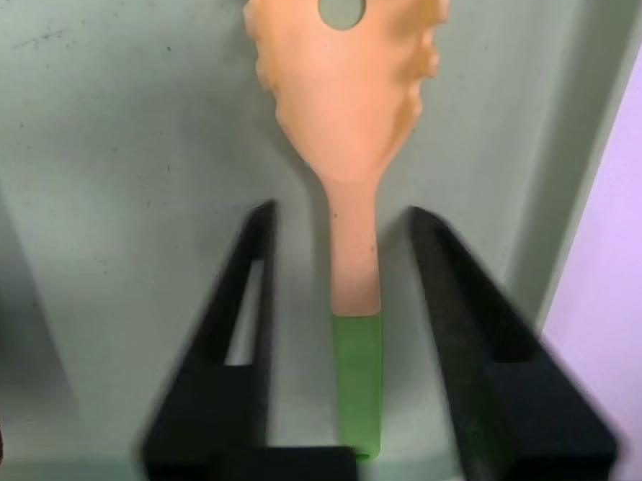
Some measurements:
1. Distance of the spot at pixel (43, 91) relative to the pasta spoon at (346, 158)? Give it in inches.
Approx. 2.8 inches
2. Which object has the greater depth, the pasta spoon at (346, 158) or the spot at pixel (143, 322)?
The spot at pixel (143, 322)
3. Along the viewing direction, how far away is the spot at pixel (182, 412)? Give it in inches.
Approx. 2.7 inches
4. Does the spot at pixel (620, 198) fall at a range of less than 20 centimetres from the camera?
Yes
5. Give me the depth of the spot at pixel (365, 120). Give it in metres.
Approx. 0.098 metres
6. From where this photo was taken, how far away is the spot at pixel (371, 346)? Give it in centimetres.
Approx. 13.1 centimetres
